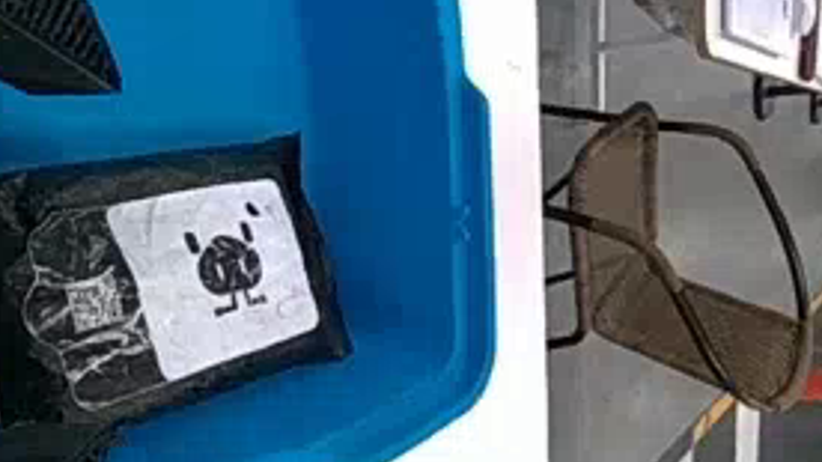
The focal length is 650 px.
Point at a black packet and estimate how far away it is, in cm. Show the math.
Position in the image: (126, 284)
Opposite edges: (121, 162), (140, 411)
Apparent size = √((140 - 121)² + (411 - 162)²) = 250 px
Physical size ≈ 7.6 cm
Distance = focal length · physical size / apparent size = 650 · 7.6 / 250 = 19.8 cm
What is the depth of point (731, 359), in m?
1.335
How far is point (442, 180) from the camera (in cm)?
24.2
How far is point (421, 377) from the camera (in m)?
0.243
